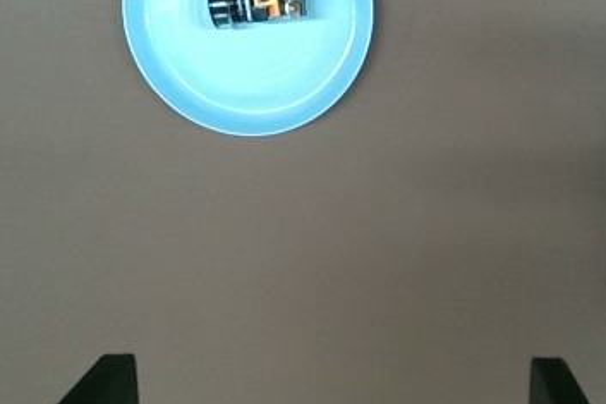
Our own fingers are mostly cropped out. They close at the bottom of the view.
| depth reading for the orange switch | 18.5 inches |
| measured fingertip distance to the blue plate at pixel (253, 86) | 14.7 inches |
| the orange switch horizontal side vs hand | Left |
